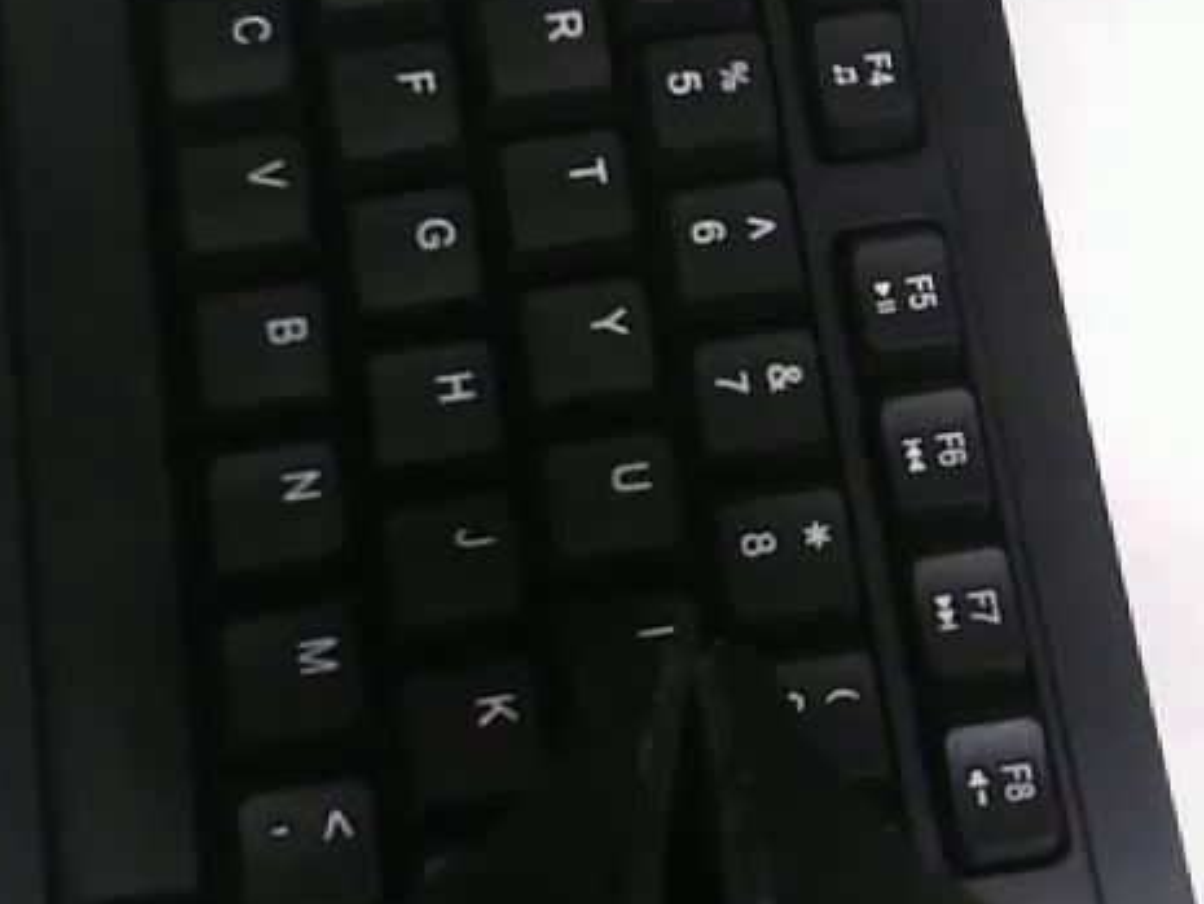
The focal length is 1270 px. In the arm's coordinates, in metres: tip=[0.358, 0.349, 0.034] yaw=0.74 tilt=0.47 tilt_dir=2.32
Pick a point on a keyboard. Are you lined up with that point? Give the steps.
Keyboard: at (418, 293)
Spot straight below the gripper: (682, 775)
Error right in the image: about -0.031 m
Error up in the image: about 0.054 m
Image right, in the arm's axes = (cos(yaw), sin(yaw)) = (cos(0.74), sin(0.74)) = (0.738, 0.674)
Image up, in the arm's axes = (-sin(yaw), cos(yaw)) = (-0.674, 0.738)
Move = error right * image right + error up * image up = -0.031 * (0.738, 0.674) + 0.054 * (-0.674, 0.738) = (-0.059, 0.019) m
Target = tip + move = (0.358, 0.349) + (-0.059, 0.019) = (0.299, 0.368) m
Length of the move = sqrt((-0.059)^2 + 0.019^2) = 0.062 m
Lined up (within 0.02 m)? 0.062 >= 0.02, so no
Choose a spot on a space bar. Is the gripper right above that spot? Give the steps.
Space bar: at (99, 488)
Spot straight below the gripper: (682, 775)
Error right in the image: about -0.067 m
Error up in the image: about 0.032 m
Image right, in the arm's axes = (cos(yaw), sin(yaw)) = (cos(0.74), sin(0.74)) = (0.738, 0.674)
Image up, in the arm's axes = (-sin(yaw), cos(yaw)) = (-0.674, 0.738)
Move = error right * image right + error up * image up = -0.067 * (0.738, 0.674) + 0.032 * (-0.674, 0.738) = (-0.071, -0.022) m
Target = tip + move = (0.358, 0.349) + (-0.071, -0.022) = (0.287, 0.327) m
Length of the move = sqrt((-0.071)^2 + (-0.022)^2) = 0.074 m
Lined up (within 0.02 m)? 0.074 >= 0.02, so no
